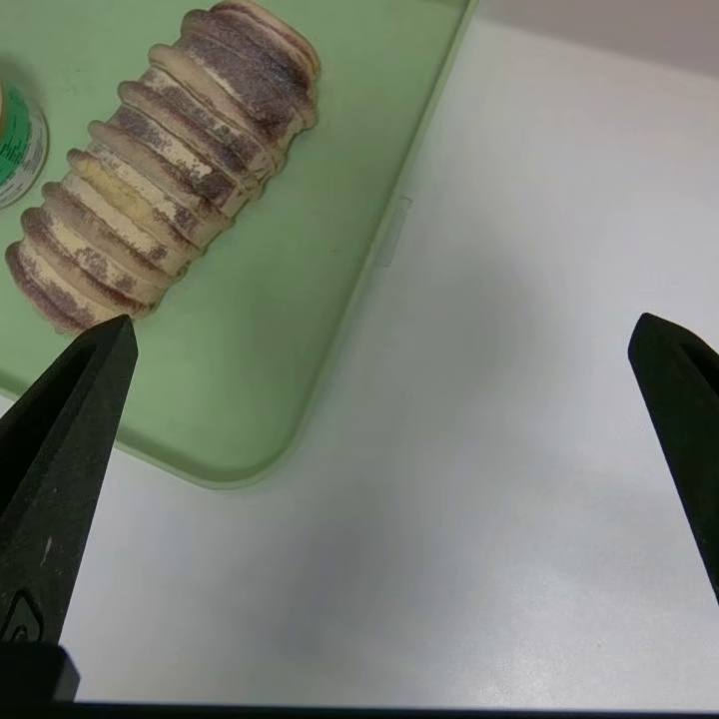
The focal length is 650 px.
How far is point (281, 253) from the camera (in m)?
0.275
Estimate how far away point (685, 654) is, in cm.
22.9
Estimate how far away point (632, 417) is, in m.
0.243
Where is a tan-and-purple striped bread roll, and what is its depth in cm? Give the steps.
Location: (180, 158)
Edge pixels: (107, 120), (229, 226)
Apparent span = sqrt((229 - 107)^2 + (226 - 120)^2) = 162 px
Real span: about 6.2 cm
Distance = focal length * real span / apparent span = 650 * 6.2 / 162 = 24.9 cm
